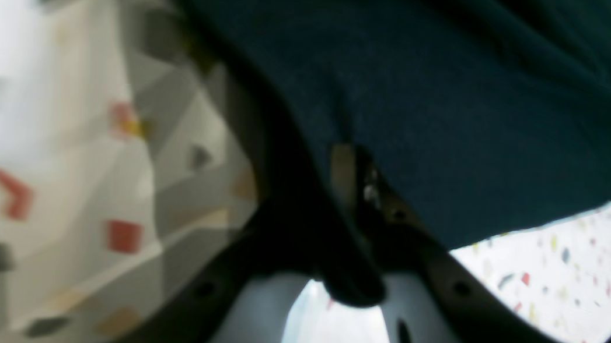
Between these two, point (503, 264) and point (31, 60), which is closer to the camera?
point (31, 60)

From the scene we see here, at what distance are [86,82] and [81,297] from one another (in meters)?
0.05

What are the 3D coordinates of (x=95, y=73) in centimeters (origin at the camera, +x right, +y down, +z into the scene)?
(-5.1, -2.4, 8.3)

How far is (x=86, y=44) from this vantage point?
0.08m

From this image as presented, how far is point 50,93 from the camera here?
79 millimetres

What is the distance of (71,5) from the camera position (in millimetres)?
81

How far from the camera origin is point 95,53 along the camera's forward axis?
83 mm

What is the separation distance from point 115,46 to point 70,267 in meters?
0.06

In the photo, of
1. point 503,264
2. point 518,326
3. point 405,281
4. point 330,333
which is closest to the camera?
point 518,326

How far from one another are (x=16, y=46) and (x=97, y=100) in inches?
0.69

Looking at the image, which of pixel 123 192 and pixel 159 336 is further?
pixel 123 192

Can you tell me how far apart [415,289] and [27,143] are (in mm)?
93

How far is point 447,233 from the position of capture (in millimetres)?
150

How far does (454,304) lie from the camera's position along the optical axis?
0.06 meters

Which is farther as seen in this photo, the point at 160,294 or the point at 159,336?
the point at 160,294

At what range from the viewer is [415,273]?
0.07 m

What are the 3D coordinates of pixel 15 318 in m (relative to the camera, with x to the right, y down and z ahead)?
(-0.066, 0.034, 0.077)

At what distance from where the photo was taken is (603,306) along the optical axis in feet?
0.80

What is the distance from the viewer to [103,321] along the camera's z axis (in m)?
0.08

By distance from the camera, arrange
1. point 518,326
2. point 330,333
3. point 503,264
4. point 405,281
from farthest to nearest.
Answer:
1. point 503,264
2. point 330,333
3. point 405,281
4. point 518,326

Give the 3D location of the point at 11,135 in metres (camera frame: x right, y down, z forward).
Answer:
(-0.064, -0.008, 0.076)

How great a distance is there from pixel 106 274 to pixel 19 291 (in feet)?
0.05
